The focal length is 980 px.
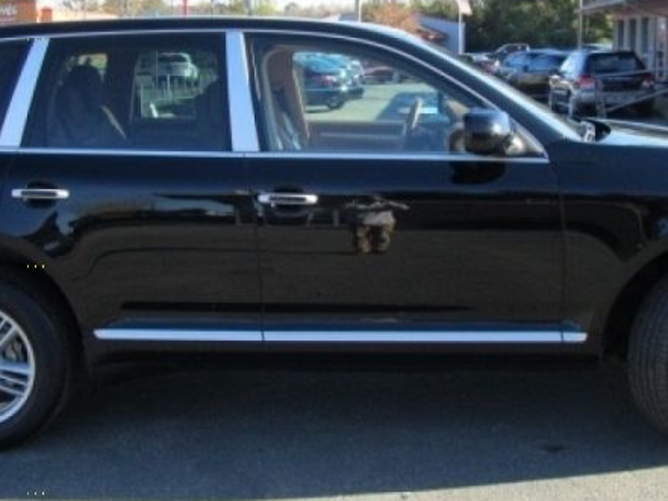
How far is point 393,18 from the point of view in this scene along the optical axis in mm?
78925

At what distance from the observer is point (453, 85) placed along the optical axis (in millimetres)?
4076

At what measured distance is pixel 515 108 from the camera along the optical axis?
4.06 meters

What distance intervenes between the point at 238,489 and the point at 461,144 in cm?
164

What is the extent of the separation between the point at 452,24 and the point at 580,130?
230 feet

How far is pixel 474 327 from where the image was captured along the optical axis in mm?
4061

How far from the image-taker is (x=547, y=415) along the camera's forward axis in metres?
4.64

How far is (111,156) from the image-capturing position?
13.4ft

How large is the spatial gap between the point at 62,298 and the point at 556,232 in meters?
2.11

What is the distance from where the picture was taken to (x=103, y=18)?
172 inches

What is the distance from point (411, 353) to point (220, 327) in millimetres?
798

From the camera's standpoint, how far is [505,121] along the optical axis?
389 centimetres

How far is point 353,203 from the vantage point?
396cm

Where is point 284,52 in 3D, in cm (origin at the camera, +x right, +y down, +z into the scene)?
(-22, -87, 423)

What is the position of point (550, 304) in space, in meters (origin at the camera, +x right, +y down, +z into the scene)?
(0.89, 0.22, 4.04)

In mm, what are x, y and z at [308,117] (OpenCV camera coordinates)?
(-116, -601, 4385)

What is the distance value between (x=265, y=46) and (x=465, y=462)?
1953 mm

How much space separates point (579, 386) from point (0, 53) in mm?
3208
